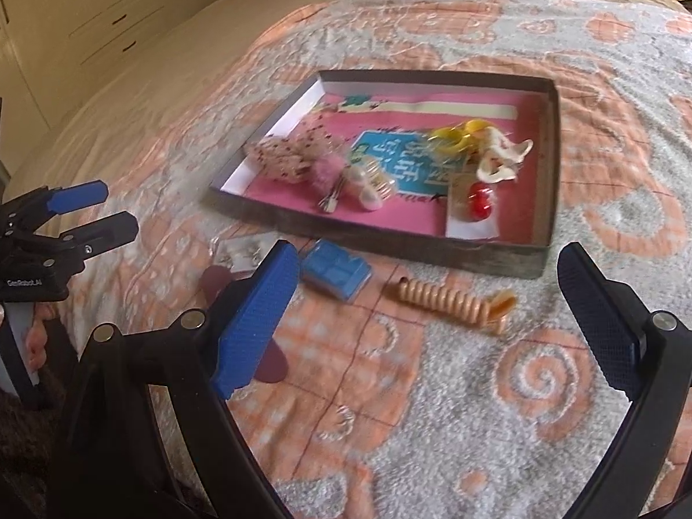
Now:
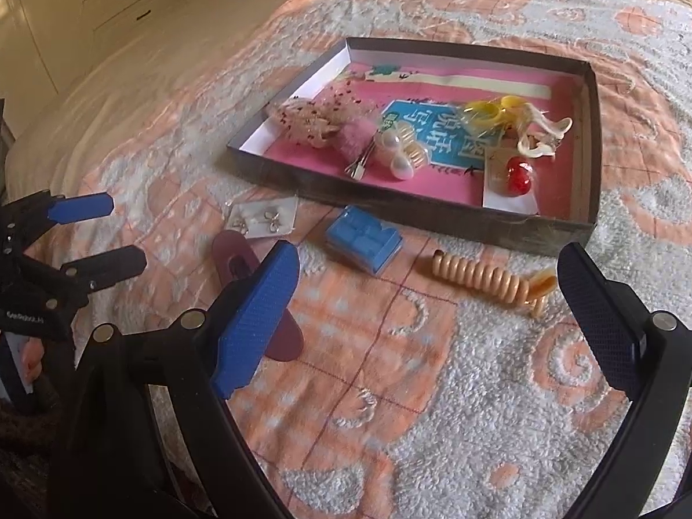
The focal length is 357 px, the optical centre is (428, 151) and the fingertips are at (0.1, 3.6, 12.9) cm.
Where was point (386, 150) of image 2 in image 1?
[354, 184]
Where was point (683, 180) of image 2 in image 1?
[649, 191]
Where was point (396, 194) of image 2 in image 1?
[364, 227]
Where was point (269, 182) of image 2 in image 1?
[250, 218]
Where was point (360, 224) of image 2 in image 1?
[331, 256]
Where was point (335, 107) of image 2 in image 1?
[308, 143]
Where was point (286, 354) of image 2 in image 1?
[272, 376]
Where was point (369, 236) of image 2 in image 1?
[338, 267]
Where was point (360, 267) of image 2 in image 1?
[334, 295]
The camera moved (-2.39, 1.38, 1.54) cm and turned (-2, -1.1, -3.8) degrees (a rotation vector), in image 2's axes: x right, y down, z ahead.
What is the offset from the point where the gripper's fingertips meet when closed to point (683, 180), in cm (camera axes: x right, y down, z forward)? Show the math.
In image 1: (649, 191)
Lens distortion: too large to triangulate
Depth by eye ≈ 25.4 cm
Right of the camera ≈ 22.4 cm
Down from the camera ≈ 2.6 cm
Offset = (right, down, depth) − fingertips = (22.4, 2.6, 25.4) − (0.1, 3.6, 12.9) = (22.3, -1.0, 12.5) cm
Between the fingers? no
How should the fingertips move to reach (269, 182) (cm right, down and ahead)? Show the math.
In image 1: (250, 218)
Lens distortion: too large to triangulate
Depth by eye ≈ 28.5 cm
Right of the camera ≈ -13.7 cm
Down from the camera ≈ 2.7 cm
Offset = (right, down, depth) − fingertips = (-13.7, 2.7, 28.5) − (0.1, 3.6, 12.9) = (-13.8, -0.9, 15.6) cm
Between the fingers? no
